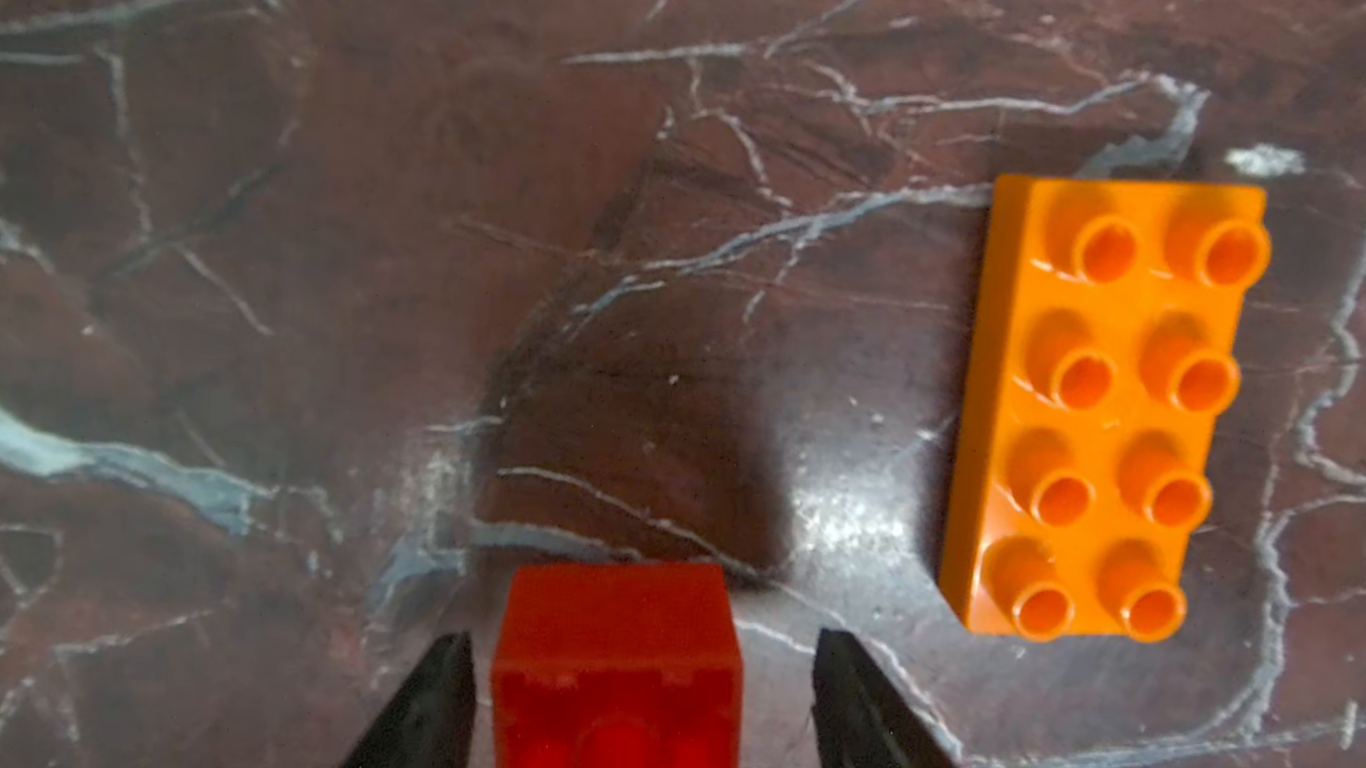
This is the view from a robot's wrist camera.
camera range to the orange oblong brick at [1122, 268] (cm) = 8
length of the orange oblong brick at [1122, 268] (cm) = 6
